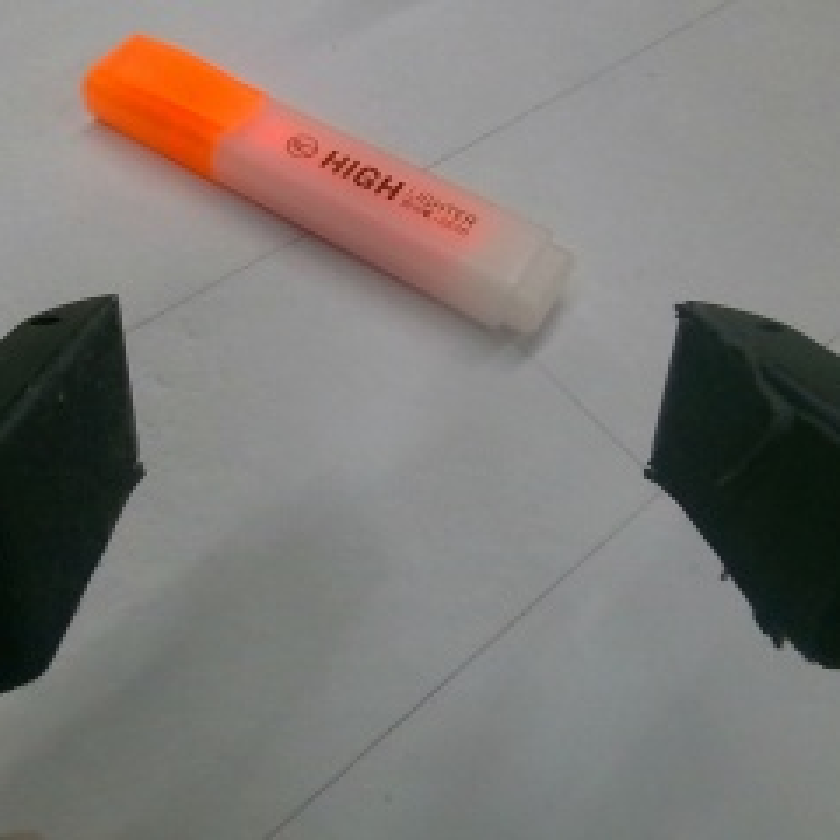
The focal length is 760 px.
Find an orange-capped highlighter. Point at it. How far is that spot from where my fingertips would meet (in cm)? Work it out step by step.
Where the fingertips would meet: at (380, 387), depth ~ 10.8 cm
Orange-capped highlighter: at (474, 253), depth ~ 15.7 cm
Ahead = object depth - fingertip depth = 15.7 - 10.8 = 4.9 cm
Right of the fingertips ~ 2.2 cm
Down from the fingertips ~ -3.0 cm
Straight-line distance = sqrt(ahead**2 + right**2 + down**2) = sqrt(4.9**2 + 2.2**2 + (-3.0)**2) = 6.2 cm
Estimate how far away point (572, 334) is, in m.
0.165
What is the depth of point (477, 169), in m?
0.187
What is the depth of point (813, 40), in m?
0.220
